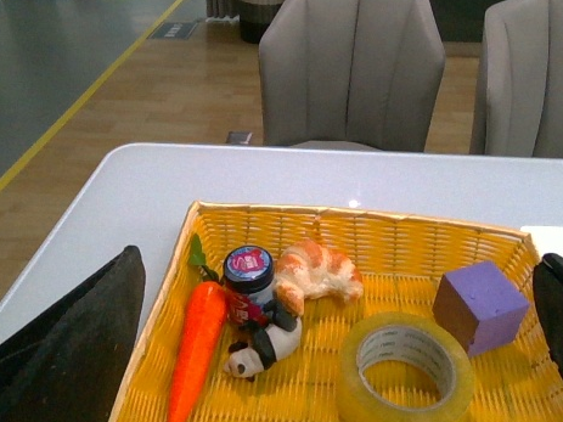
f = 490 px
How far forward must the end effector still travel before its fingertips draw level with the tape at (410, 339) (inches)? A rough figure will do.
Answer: 8 in ahead.
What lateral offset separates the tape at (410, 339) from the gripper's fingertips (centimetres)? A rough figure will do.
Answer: 10 cm right, roughly.
